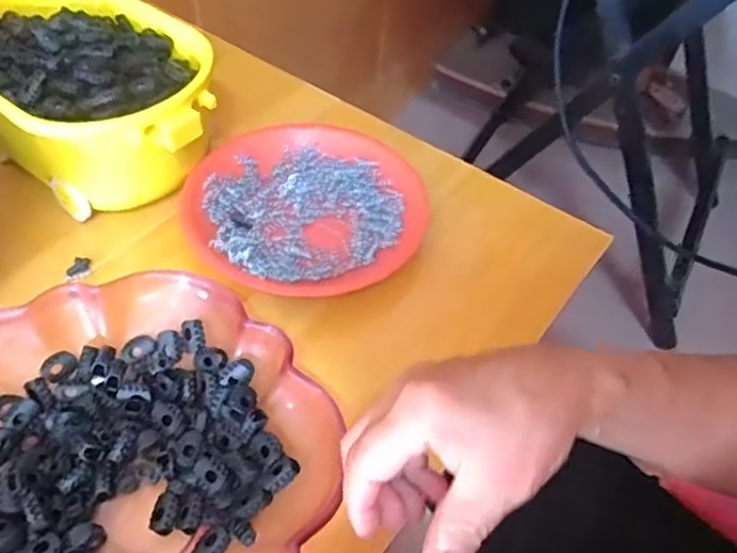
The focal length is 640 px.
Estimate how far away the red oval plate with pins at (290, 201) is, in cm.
53.4
